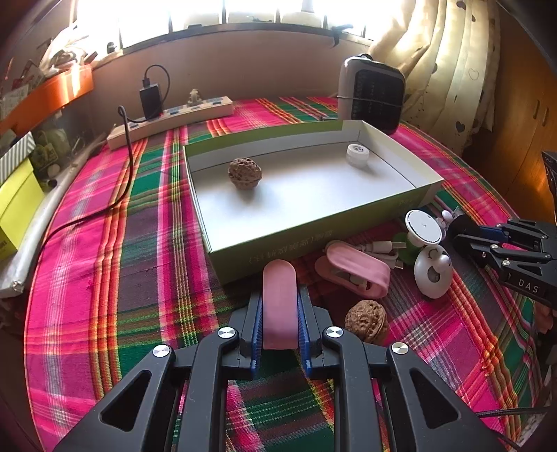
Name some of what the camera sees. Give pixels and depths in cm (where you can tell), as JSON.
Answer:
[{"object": "small white jar", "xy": [358, 156], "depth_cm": 21.9}, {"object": "green-and-white box", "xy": [313, 240], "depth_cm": 13.7}, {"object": "small heater", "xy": [371, 94], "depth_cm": 25.2}, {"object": "walnut", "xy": [366, 320], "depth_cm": 9.9}, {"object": "plaid tablecloth", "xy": [104, 261], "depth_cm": 13.7}, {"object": "white cable plug", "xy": [383, 247]}]

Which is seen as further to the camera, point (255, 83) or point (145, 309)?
point (255, 83)

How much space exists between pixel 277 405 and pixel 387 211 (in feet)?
0.516

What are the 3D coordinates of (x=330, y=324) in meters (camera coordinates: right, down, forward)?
(0.022, 0.037, 0.082)

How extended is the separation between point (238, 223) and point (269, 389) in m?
0.121

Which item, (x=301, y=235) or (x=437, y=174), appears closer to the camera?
(x=301, y=235)

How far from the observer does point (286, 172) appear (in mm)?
214

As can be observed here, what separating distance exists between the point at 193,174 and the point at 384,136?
0.773 ft

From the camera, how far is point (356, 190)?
7.95 inches

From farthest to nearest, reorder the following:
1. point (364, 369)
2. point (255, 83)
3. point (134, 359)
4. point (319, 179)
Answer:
point (255, 83) > point (319, 179) > point (134, 359) > point (364, 369)

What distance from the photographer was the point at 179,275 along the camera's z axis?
0.448 feet

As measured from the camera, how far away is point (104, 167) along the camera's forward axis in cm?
24.4

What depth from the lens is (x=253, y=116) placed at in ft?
1.137

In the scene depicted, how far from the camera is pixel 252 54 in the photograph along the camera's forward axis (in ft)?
1.302

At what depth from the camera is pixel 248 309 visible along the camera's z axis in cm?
9.3

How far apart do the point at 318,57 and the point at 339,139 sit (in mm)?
405

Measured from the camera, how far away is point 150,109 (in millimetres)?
292

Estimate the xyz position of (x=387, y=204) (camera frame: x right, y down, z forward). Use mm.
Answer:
(84, -24, 148)
